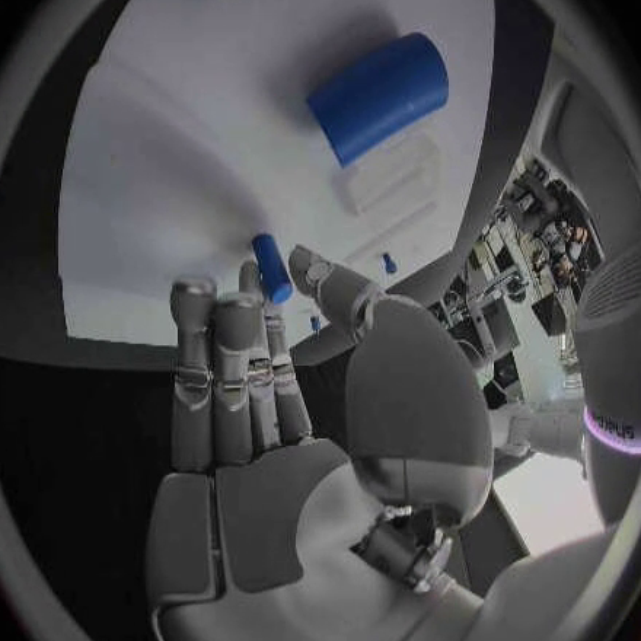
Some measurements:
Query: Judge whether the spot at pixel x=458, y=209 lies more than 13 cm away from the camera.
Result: yes
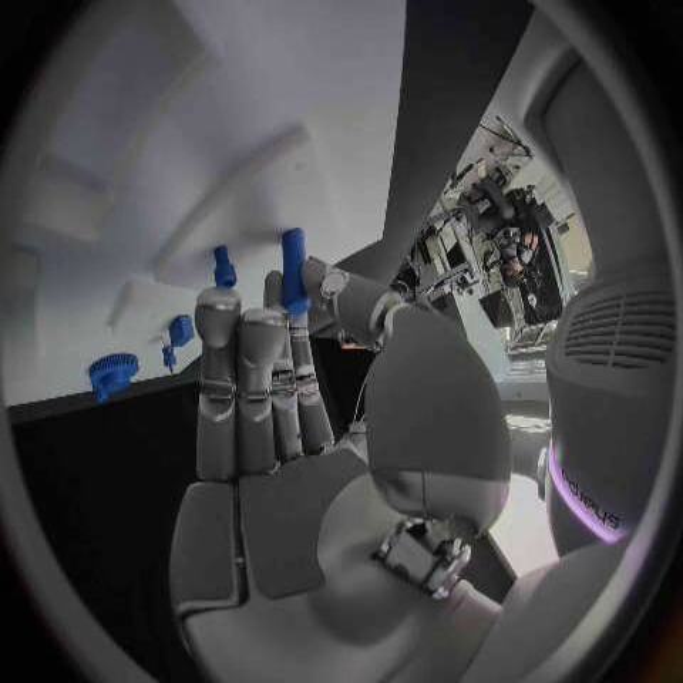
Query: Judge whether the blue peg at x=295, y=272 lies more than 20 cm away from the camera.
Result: no
